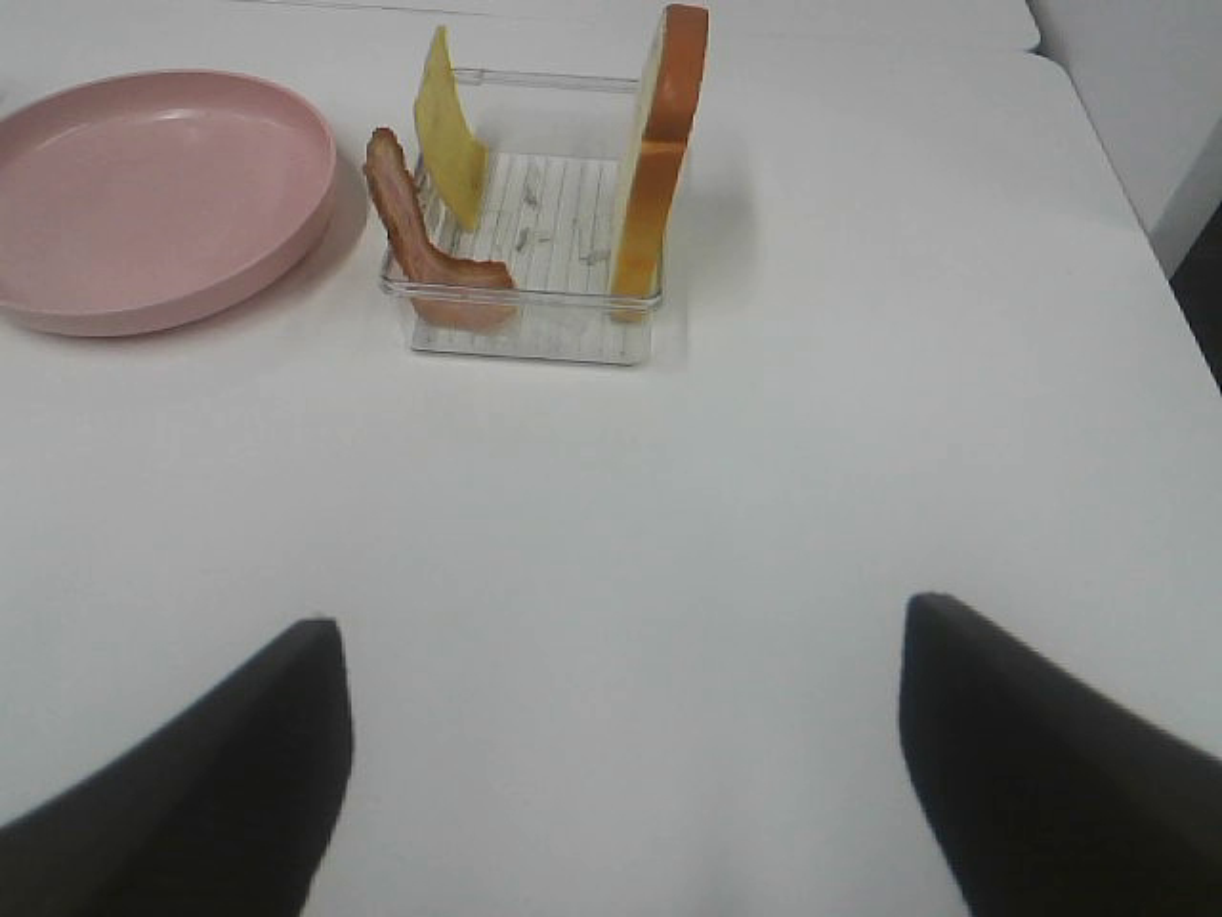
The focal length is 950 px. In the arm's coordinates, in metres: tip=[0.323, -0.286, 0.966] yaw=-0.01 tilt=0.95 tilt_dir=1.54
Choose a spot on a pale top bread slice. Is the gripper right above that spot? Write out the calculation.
Pale top bread slice: at (669, 94)
Spot straight below the gripper: (572, 915)
Gap right in the picture ≈ 0.034 m
Gap up in the picture ≈ 0.302 m
Picture right, in the arm's axes = (cos(yaw), sin(yaw)) = (cos(-0.01), sin(-0.01)) = (1.000, -0.010)
Picture up, in the arm's axes = (-sin(yaw), cos(yaw)) = (0.010, 1.000)
Move = gap right × picture right + gap up × picture up = 0.034 × (1.000, -0.010) + 0.302 × (0.010, 1.000) = (0.037, 0.302) m
New position = tip + move = (0.323, -0.286) + (0.037, 0.302) = (0.360, 0.016) m
Length of the move = √(0.037² + 0.302²) = 0.304 m
Lined up (within 0.02 m)? 0.304 ≥ 0.02, so no
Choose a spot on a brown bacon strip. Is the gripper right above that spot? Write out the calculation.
Brown bacon strip: at (392, 186)
Spot straight below the gripper: (572, 915)
Gap right in the picture ≈ -0.089 m
Gap up in the picture ≈ 0.295 m
Picture right, in the arm's axes = (cos(yaw), sin(yaw)) = (cos(-0.01), sin(-0.01)) = (1.000, -0.010)
Picture up, in the arm's axes = (-sin(yaw), cos(yaw)) = (0.010, 1.000)
Move = gap right × picture right + gap up × picture up = -0.089 × (1.000, -0.010) + 0.295 × (0.010, 1.000) = (-0.086, 0.296) m
New position = tip + move = (0.323, -0.286) + (-0.086, 0.296) = (0.237, 0.010) m
Length of the move = √((-0.086)² + 0.296²) = 0.308 m
Lined up (within 0.02 m)? 0.308 ≥ 0.02, so no
